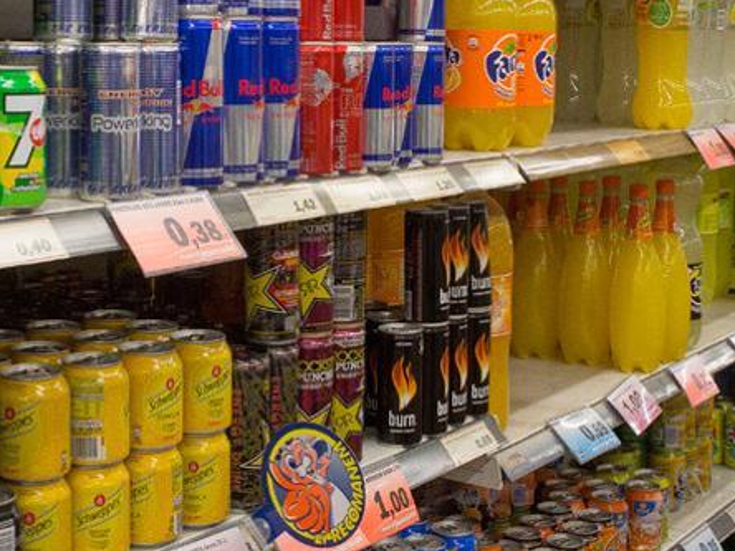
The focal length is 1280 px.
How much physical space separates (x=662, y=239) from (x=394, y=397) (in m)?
1.09

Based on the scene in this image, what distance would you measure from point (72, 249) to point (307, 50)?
56 cm

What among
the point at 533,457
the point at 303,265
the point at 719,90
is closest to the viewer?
the point at 303,265

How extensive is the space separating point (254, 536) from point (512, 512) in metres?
1.16

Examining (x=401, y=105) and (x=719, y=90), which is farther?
(x=719, y=90)

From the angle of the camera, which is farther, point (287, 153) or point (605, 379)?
point (605, 379)

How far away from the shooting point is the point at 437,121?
205 cm

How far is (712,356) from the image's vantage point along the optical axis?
2.97 metres

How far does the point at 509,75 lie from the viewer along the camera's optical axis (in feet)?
7.40

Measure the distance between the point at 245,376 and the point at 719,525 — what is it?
67.8 inches

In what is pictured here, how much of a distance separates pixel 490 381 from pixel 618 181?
2.64ft

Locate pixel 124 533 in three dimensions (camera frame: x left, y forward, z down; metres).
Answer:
(0.29, 1.56, 0.31)

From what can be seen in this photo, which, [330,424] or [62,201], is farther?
[330,424]

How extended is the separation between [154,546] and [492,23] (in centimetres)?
115

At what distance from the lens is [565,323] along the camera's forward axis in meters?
2.95

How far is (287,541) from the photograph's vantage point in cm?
172

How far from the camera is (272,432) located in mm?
1798

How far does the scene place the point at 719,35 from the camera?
131 inches

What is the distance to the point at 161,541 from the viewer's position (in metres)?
1.61

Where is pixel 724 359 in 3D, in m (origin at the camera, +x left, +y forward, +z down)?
(-0.80, 2.98, 0.19)

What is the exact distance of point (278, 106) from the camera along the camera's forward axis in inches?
66.6

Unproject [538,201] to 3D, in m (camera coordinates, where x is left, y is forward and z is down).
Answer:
(-0.37, 2.82, -0.17)

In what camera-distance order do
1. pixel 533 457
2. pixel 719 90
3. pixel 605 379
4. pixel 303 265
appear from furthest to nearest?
pixel 719 90, pixel 605 379, pixel 533 457, pixel 303 265
